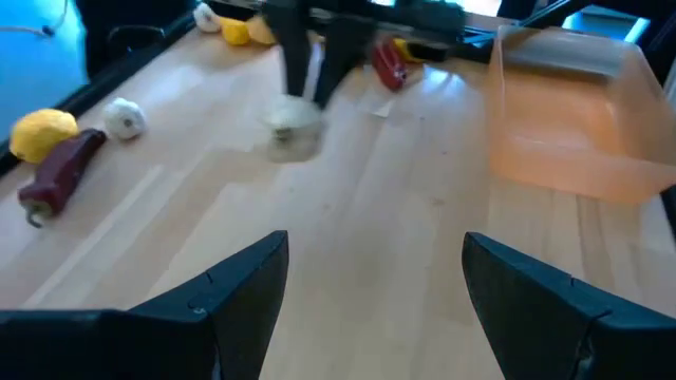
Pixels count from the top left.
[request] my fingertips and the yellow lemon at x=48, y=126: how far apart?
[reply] 43.7 centimeters.
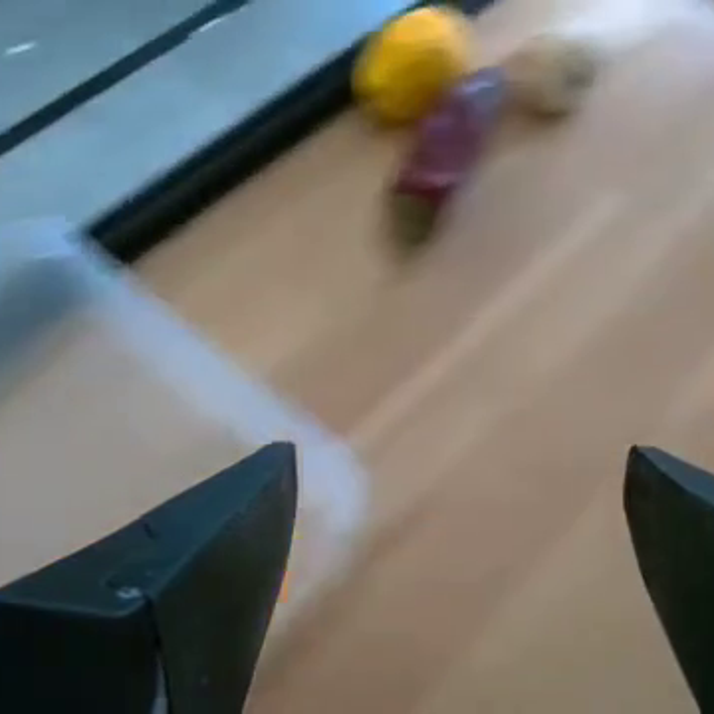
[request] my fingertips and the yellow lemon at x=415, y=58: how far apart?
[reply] 29.1 centimeters.
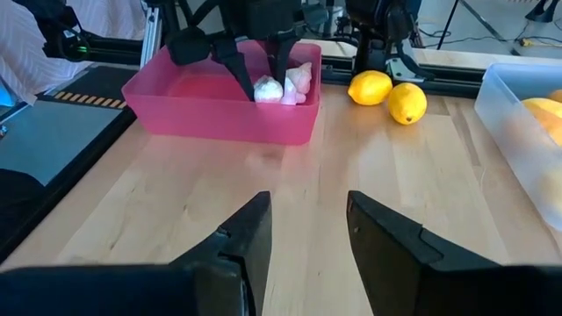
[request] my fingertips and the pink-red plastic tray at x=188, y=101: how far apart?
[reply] 28.4 centimeters.
